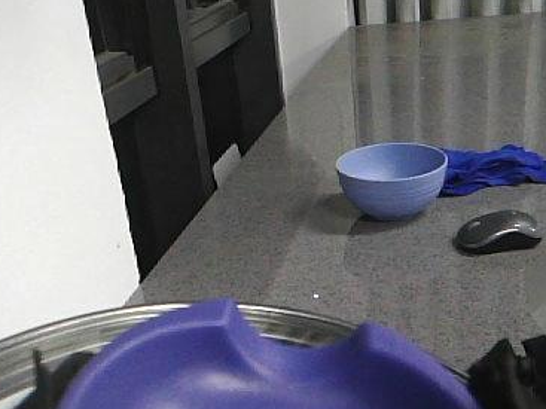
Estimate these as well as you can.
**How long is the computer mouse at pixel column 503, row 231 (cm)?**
I make the computer mouse at pixel column 503, row 231 about 9.3 cm.

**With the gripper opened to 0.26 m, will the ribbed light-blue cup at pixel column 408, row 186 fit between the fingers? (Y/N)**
Y

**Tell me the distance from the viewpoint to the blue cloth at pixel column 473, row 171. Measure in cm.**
It's 102.2 cm away.

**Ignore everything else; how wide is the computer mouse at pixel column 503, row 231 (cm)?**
Close to 4.9 cm.

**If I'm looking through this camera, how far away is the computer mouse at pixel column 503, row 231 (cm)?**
82.9 cm from the camera.

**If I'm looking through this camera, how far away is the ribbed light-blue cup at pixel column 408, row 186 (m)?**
I'd estimate 0.898 m.

